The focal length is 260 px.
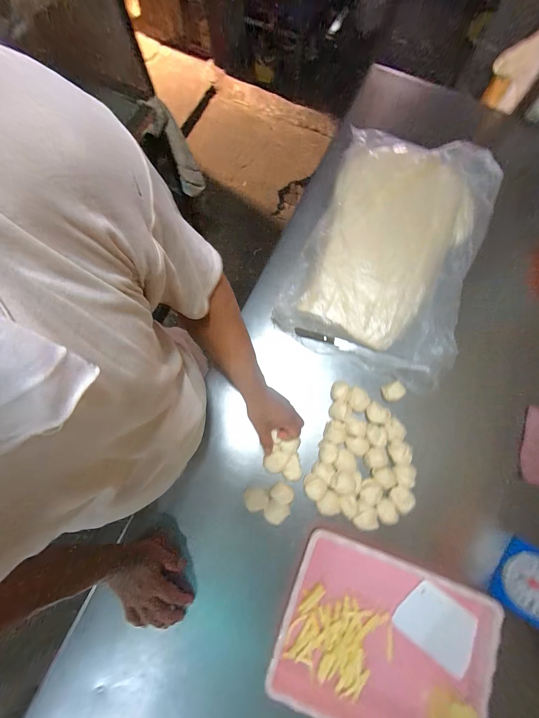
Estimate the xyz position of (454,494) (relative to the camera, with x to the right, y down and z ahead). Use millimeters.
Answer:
(426, 313, 577)

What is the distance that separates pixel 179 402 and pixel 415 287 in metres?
0.555

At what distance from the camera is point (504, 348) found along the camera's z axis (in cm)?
64.6

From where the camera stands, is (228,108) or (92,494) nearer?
(92,494)

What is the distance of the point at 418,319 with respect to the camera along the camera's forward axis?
1.864 ft

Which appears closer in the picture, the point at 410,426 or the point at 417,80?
the point at 410,426

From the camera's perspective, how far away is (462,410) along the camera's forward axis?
65.5cm

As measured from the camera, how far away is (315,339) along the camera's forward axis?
1.996ft

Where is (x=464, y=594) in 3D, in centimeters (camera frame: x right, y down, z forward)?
(36.0, 43.5, 45.7)

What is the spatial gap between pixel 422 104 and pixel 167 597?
154.3cm

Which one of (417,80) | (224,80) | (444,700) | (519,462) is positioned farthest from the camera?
(224,80)

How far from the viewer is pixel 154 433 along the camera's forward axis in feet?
0.981

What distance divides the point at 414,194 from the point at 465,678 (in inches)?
39.12

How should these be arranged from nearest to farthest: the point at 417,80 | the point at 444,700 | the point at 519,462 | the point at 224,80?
the point at 444,700 → the point at 519,462 → the point at 417,80 → the point at 224,80

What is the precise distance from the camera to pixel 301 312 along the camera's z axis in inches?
22.66

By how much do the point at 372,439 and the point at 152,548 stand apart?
1.602 feet

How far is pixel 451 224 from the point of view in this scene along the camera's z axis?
2.031 feet

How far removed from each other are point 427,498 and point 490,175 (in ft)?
2.540

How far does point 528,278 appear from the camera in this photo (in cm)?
63.6

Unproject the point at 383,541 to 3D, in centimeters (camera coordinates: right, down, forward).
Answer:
(23.0, 36.8, 50.5)

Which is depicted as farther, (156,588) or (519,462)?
(519,462)

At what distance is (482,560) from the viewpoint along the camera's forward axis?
1.634ft

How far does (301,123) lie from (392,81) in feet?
4.080
